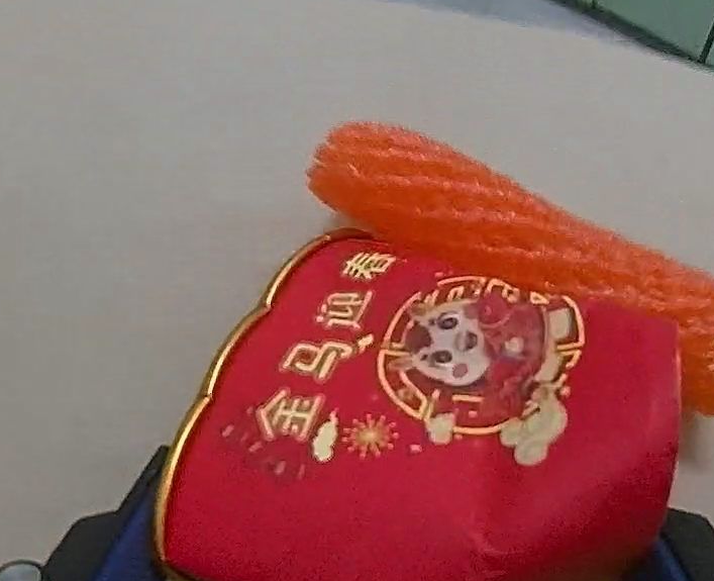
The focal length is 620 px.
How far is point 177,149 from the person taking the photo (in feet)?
0.739

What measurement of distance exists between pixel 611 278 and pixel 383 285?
0.065m

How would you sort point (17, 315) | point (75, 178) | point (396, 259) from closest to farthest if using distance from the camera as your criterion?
1. point (396, 259)
2. point (17, 315)
3. point (75, 178)

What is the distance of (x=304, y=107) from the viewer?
0.838 feet

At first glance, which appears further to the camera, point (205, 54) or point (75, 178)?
point (205, 54)

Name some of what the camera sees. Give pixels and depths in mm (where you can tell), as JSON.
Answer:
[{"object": "red paper cup", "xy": [427, 445], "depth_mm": 92}, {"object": "orange foam net sleeve", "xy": [540, 252]}]

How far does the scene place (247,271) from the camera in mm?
184

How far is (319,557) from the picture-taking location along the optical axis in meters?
0.086

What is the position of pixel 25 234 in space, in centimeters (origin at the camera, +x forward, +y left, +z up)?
(18.5, 11.0, 1.9)

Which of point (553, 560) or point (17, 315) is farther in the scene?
point (17, 315)

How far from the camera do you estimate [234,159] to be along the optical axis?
0.735 ft

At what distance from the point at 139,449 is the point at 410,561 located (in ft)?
0.270

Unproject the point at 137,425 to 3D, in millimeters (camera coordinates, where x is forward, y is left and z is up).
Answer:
(143, 54, -33)

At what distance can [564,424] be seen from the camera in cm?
8.8

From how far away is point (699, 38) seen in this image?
5.810 ft

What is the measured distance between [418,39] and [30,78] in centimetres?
20.5

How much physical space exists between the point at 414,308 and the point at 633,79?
0.968 feet

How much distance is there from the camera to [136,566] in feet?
0.294
